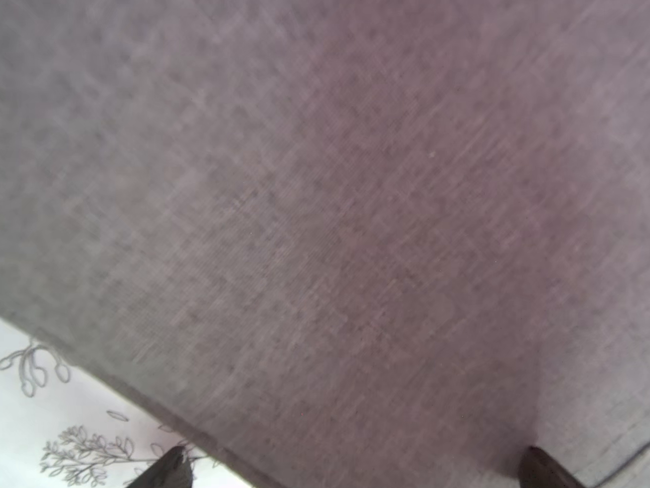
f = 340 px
Q1. The grey fabric @ (420,214) — depth (inches)? No need to be exact.
A1. ~3 in

Q2. With respect to the gripper, is the grey fabric @ (420,214) located on the left or on the right?
A2. right

